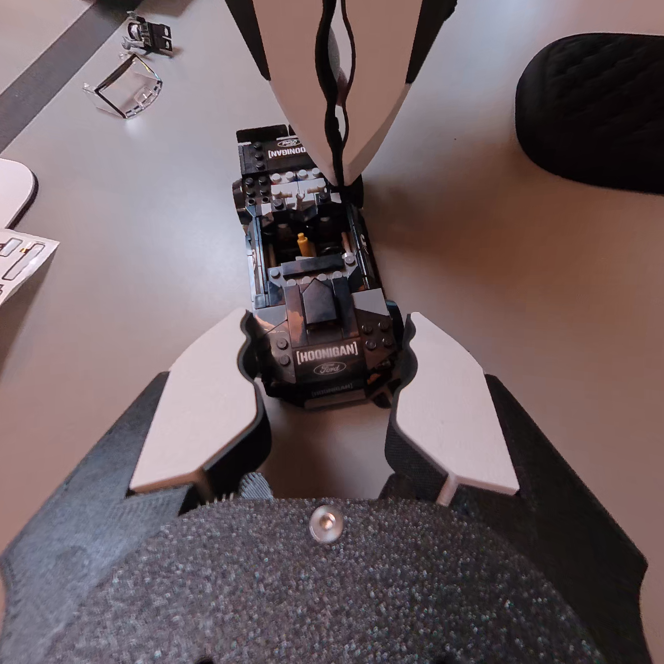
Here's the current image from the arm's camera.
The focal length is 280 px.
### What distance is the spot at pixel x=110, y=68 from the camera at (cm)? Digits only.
24.5

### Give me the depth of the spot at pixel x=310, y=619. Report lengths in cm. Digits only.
3.9

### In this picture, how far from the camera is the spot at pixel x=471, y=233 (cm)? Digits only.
17.9

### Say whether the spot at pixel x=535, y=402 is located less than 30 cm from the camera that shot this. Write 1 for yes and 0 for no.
1

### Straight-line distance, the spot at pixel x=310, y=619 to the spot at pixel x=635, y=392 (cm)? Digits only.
19.4

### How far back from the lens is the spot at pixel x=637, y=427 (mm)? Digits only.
140

